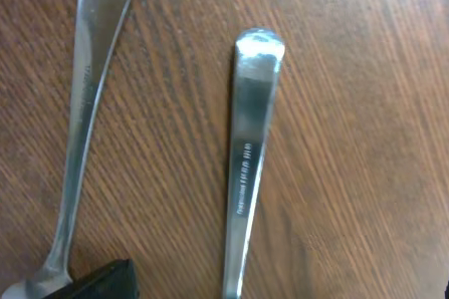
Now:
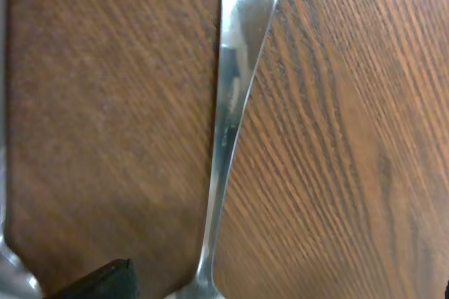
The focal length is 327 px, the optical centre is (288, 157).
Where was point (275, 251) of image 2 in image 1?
[144, 241]
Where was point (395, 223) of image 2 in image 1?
[266, 215]
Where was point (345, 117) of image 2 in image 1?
[209, 104]
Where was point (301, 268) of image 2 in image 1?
[172, 261]
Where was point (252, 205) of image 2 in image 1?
[118, 190]
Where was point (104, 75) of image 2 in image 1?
out of view
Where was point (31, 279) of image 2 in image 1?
out of view
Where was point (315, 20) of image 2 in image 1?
[177, 8]
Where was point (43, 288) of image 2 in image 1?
out of view
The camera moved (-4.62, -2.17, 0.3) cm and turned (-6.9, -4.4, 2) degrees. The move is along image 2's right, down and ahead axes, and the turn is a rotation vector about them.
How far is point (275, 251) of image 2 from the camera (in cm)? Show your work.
Same point in image 1: (144, 241)
Lens distortion: small
With the camera's turn undone = (144, 241) rotated by (6.9, 4.4, -2) degrees = (178, 203)
Disparity in x = 178 - 275 = -97 px
Pixels from centre = 178 - 288 = -110 px
Depth = (focal length × move right - pixels from centre × move ahead) / disparity = (327 × (-4.62) - (-110) × 0.3) / (-97) = (-1510.74 - (-33)) / (-97) = -1477.74 / (-97) = 15.2 cm
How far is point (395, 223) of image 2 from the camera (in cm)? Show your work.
Same point in image 1: (266, 215)
Lens distortion: small
With the camera's turn undone = (266, 215) rotated by (6.9, 4.4, -2) degrees = (293, 175)
Disparity in x = 293 - 395 = -102 px
Pixels from centre = 293 - 288 = 5 px
Depth = (focal length × move right - pixels from centre × move ahead) / disparity = (327 × (-4.62) - 5 × 0.3) / (-102) = (-1510.74 - 1.5) / (-102) = -1512.24 / (-102) = 14.8 cm
